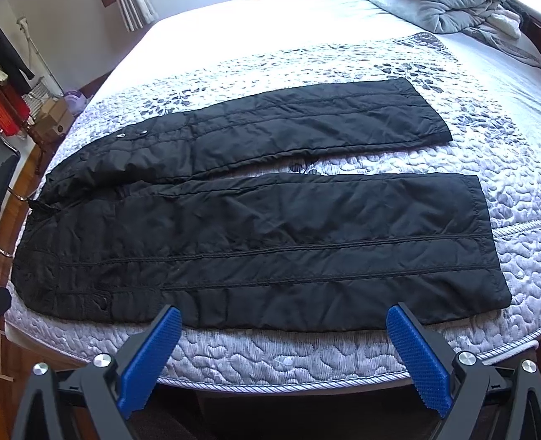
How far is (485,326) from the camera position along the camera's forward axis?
0.735 ft

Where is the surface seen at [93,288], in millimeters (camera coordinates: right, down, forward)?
(-283, 104, 327)

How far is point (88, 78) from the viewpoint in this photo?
175.7 cm

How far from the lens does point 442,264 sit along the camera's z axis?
0.260 m

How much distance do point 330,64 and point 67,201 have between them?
678mm

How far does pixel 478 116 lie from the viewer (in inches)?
14.88

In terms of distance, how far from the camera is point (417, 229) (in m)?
0.291

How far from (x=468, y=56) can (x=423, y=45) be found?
0.170 metres

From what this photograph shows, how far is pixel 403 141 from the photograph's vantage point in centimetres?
36.7

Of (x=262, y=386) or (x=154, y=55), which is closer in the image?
(x=262, y=386)

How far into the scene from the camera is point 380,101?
0.423m

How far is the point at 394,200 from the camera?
0.317 m

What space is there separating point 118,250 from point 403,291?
39.8 centimetres

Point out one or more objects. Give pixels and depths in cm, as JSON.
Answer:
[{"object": "pants", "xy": [268, 236], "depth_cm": 32.4}]

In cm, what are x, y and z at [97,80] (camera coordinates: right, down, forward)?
(-168.2, -135.7, 179.5)

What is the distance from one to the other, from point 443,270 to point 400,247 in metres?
0.064

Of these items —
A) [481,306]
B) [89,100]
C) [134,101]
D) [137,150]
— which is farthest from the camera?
[89,100]

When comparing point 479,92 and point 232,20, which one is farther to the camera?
point 232,20
